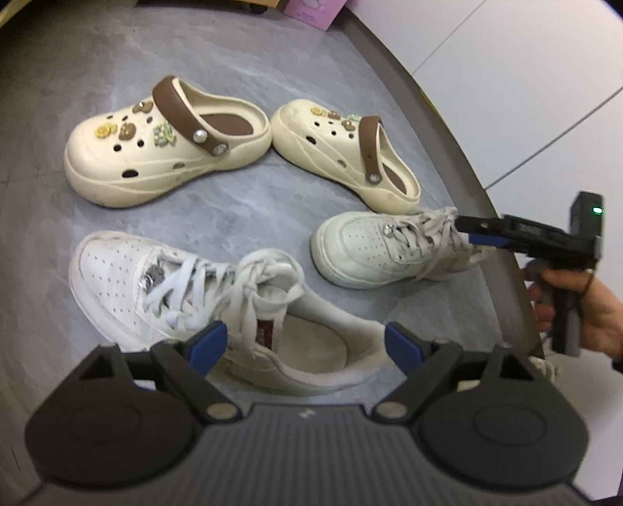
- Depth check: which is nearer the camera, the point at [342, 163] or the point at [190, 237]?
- The point at [190, 237], I think.
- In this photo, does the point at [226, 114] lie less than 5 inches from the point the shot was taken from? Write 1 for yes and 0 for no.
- 0
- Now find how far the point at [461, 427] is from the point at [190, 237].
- The distance is about 11.0 inches.
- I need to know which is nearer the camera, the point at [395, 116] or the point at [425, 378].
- The point at [425, 378] is nearer.
